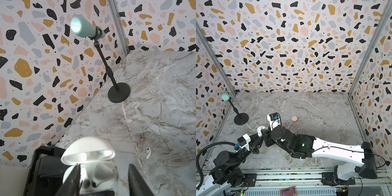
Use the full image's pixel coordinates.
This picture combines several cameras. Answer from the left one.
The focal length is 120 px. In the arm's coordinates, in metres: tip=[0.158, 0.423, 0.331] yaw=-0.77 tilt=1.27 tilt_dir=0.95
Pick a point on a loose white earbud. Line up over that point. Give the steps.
Loose white earbud: at (149, 152)
Going straight down, the gripper lands at: (107, 174)
Error right in the image ≈ 0.017 m
Error up in the image ≈ 0.126 m
Image right, in the arm's axes = (cos(yaw), sin(yaw)) = (cos(-0.77), sin(-0.77)) = (0.718, -0.696)
Image up, in the arm's axes = (-sin(yaw), cos(yaw)) = (0.696, 0.718)
Move = error right × image right + error up × image up = 0.017 × (0.718, -0.696) + 0.126 × (0.696, 0.718) = (0.100, 0.079) m
New position = tip + move = (0.158, 0.423) + (0.100, 0.079) = (0.258, 0.502) m
Distance to move = √(0.100² + 0.079²) = 0.127 m
Already lined up (within 0.02 m)? 0.127 ≥ 0.02, so no
